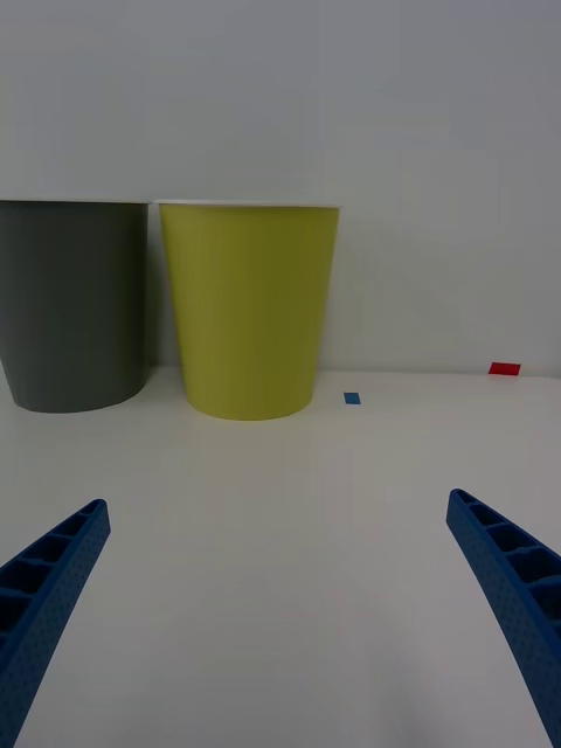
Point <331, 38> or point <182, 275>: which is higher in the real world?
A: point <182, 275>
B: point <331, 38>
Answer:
B
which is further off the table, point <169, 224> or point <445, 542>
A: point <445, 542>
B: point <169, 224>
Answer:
B
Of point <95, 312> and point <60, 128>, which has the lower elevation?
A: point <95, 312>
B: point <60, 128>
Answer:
A
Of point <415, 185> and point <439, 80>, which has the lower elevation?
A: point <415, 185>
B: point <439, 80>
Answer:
A
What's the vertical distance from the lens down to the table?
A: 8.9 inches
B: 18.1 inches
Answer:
A
